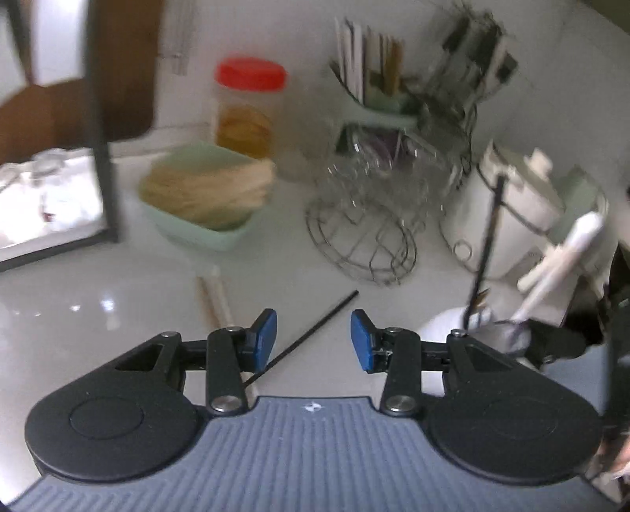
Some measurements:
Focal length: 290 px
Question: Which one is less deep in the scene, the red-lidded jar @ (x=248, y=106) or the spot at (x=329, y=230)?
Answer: red-lidded jar @ (x=248, y=106)

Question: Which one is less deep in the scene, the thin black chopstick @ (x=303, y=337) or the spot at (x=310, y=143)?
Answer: thin black chopstick @ (x=303, y=337)

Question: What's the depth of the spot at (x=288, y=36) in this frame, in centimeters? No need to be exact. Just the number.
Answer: 35

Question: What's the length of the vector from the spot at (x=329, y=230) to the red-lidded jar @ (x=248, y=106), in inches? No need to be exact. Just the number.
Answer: 8

